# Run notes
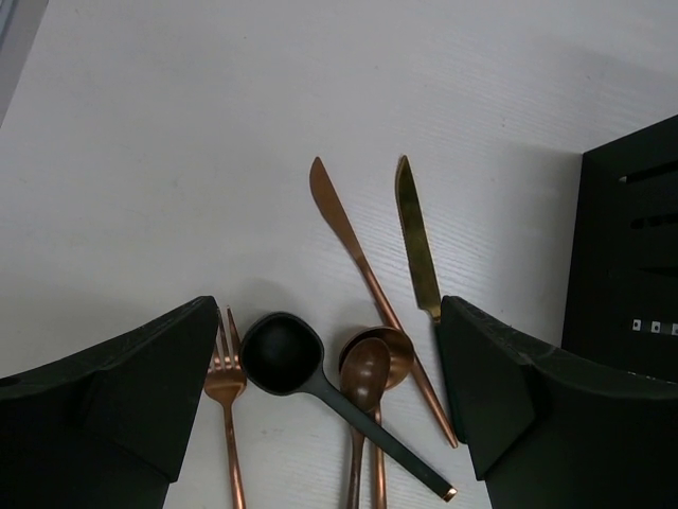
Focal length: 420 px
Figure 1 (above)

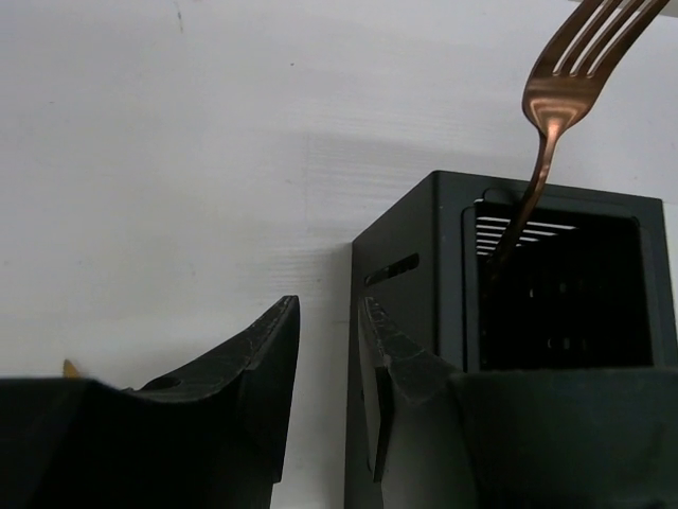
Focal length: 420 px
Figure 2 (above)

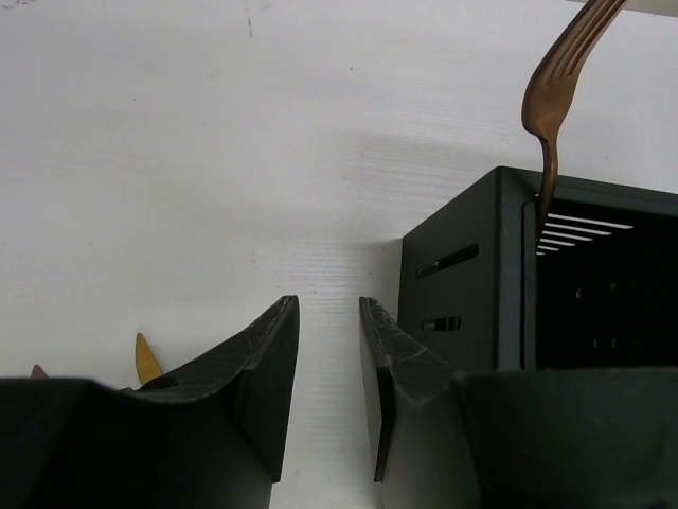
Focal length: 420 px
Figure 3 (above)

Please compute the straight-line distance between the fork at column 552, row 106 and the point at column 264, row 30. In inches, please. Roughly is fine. 9 inches
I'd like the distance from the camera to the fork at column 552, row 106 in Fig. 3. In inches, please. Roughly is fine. 5 inches
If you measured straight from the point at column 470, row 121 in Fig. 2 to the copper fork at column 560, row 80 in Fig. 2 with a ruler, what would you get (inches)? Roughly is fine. 7 inches
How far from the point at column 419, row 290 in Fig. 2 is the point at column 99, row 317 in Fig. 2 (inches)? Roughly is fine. 7 inches
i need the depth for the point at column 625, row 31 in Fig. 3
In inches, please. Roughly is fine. 14 inches
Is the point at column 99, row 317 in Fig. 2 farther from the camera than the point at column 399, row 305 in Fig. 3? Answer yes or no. no
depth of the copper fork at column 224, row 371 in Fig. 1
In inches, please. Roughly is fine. 10 inches
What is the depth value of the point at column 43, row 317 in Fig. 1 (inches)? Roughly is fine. 9 inches
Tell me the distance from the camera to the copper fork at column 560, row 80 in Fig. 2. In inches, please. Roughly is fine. 5 inches
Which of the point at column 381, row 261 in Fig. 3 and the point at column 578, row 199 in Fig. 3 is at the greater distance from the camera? the point at column 381, row 261 in Fig. 3
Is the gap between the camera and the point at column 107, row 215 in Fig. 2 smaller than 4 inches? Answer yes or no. no
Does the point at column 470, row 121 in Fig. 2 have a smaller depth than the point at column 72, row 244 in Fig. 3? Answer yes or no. no
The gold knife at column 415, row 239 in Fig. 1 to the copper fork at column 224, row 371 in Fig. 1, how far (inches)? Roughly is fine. 6 inches
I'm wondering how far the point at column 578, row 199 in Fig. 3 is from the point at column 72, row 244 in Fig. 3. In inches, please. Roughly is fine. 11 inches
